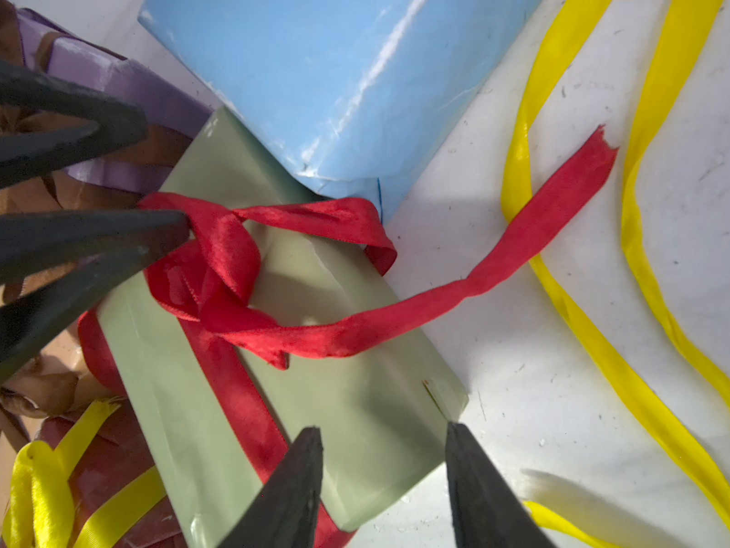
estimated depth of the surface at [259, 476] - 13 cm.
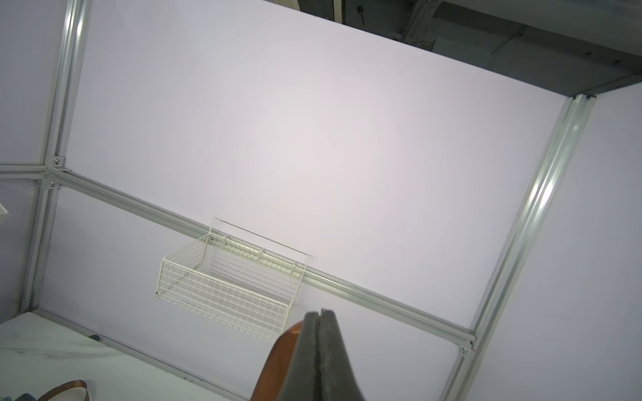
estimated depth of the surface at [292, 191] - 57 cm.
